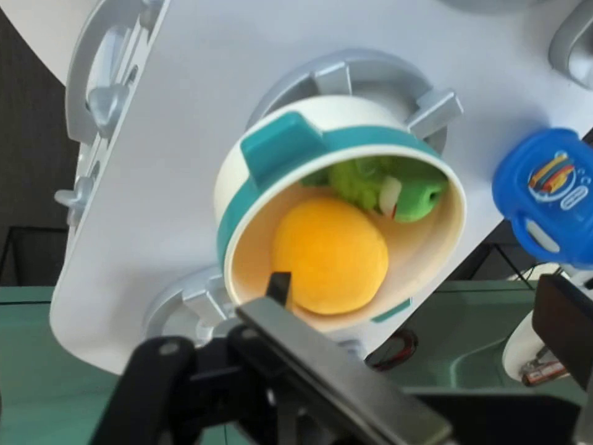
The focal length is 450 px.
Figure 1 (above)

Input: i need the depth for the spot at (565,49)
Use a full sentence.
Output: The spot at (565,49) sits 26.0 centimetres from the camera.
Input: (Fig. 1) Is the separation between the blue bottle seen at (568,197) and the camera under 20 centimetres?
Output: No.
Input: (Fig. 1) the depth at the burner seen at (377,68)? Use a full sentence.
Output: The depth of the burner seen at (377,68) is 23.9 centimetres.
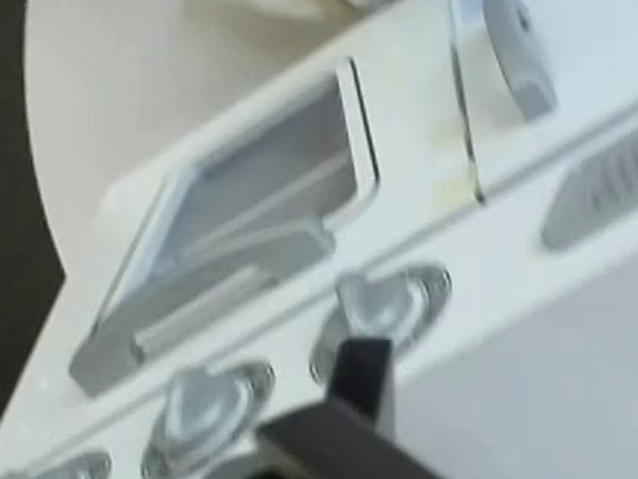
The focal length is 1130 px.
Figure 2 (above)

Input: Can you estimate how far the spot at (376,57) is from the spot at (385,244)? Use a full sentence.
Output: Between the spot at (385,244) and the spot at (376,57), the distance is 22.7 centimetres.
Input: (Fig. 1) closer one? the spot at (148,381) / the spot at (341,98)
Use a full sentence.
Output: Of the spot at (148,381) and the spot at (341,98), nearest the camera position is the spot at (148,381).
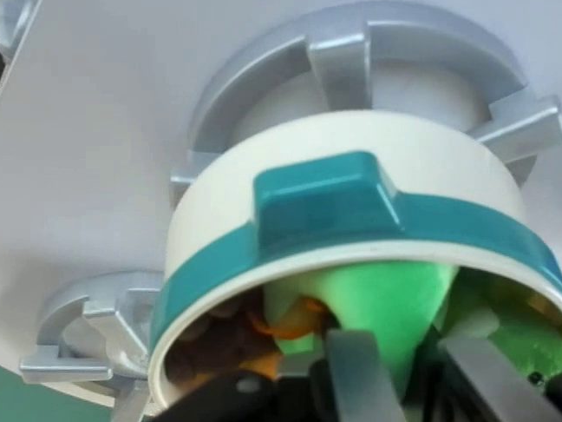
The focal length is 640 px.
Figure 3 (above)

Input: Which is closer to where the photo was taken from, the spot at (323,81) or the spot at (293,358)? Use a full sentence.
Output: Of the spot at (293,358) and the spot at (323,81), the one nearer the lens is the spot at (293,358).
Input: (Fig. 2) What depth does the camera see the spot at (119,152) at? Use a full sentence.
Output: The distance between the lens and the spot at (119,152) is 80.1 centimetres.
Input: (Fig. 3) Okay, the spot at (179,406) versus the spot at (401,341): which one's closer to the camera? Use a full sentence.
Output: Of the spot at (179,406) and the spot at (401,341), the one in front from the camera's view is the spot at (179,406).
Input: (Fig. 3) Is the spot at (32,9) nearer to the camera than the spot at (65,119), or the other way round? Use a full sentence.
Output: The spot at (65,119) and the spot at (32,9) differ in depth, and the closer of them is the spot at (32,9).
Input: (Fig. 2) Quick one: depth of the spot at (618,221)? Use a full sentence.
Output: The camera's distance to the spot at (618,221) comes out to 32.2 centimetres.
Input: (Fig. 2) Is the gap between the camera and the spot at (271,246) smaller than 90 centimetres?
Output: Yes.
